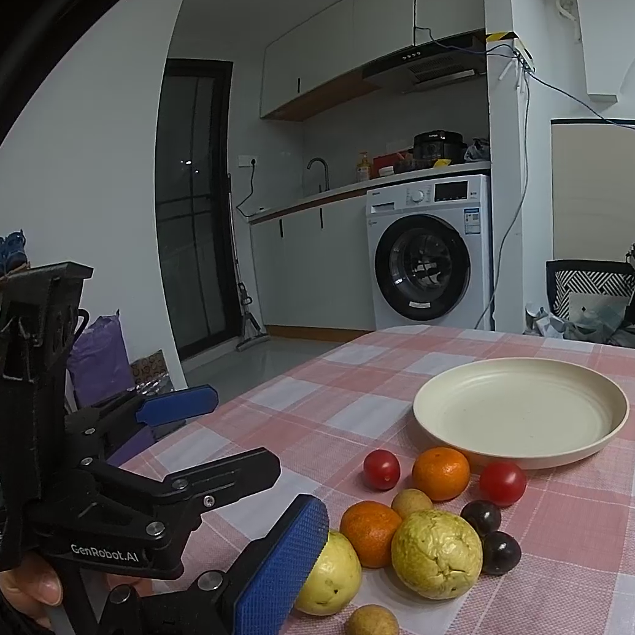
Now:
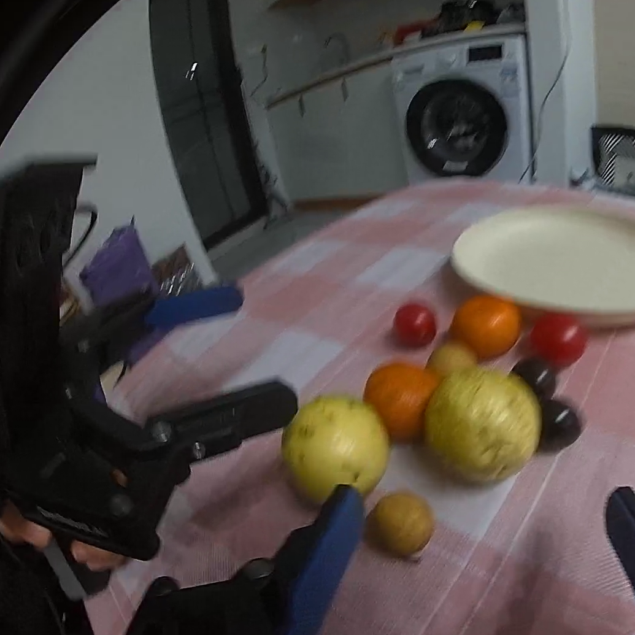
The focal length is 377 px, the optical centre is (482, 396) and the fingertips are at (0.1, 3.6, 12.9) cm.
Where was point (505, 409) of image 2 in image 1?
[455, 541]
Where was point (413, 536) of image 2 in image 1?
out of view
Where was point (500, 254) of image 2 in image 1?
[456, 408]
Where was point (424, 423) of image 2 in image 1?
[390, 552]
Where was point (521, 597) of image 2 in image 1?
out of view
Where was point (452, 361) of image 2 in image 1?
[412, 503]
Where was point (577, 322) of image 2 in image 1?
[518, 467]
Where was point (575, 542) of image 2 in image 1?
out of view
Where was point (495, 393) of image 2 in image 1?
[447, 528]
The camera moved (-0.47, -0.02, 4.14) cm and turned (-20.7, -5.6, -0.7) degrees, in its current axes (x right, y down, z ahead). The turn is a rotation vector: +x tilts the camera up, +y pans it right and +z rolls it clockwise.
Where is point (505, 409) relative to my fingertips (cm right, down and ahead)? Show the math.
Match in image 1: (455, 541)
Lens distortion: too large to triangulate
Depth by eye ≈ 13.9 cm
Right of the camera = (x - centre x) × depth / focal length = (505 - 482) × 13.9 / 377 = 0.8 cm
Down from the camera = (y - centre y) × depth / focal length = (409 - 396) × 13.9 / 377 = 0.5 cm
Offset = (right, down, depth) - fingertips = (0.8, 0.5, 13.9) - (0.1, 3.6, 12.9) = (0.7, -3.1, 1.0) cm
Between the fingers? no
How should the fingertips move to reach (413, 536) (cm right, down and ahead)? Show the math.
Match in image 1: out of view, so can't triangulate
Depth by eye ≈ 13.1 cm
Right of the camera ≈ -2.5 cm
Down from the camera ≈ 5.2 cm
Offset = (right, down, depth) - fingertips = (-2.5, 5.2, 13.1) - (0.1, 3.6, 12.9) = (-2.6, 1.6, 0.2) cm
Between the fingers? maybe
